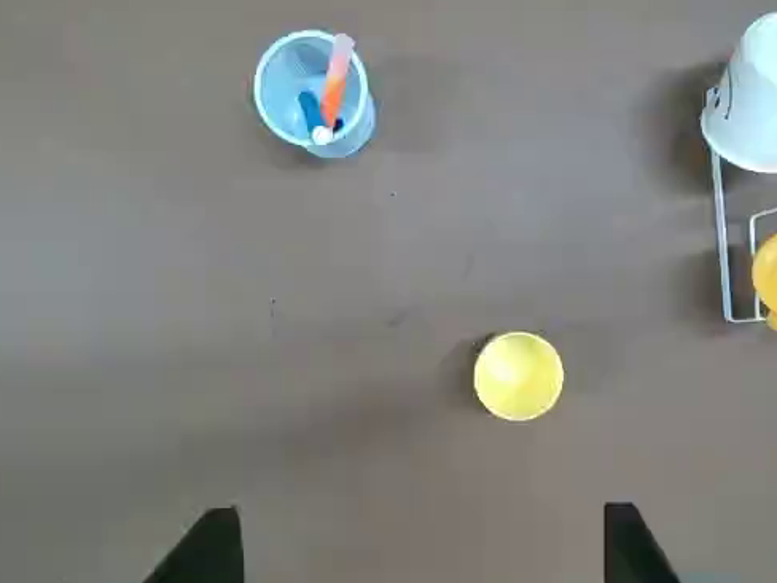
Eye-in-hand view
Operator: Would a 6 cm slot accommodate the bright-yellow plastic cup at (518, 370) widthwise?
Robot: no
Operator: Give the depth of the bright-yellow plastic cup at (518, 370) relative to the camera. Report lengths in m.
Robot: approximately 0.545 m
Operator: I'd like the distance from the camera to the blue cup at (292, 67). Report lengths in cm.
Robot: approximately 51.7 cm
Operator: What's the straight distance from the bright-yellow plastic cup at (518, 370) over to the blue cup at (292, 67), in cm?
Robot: approximately 32.3 cm
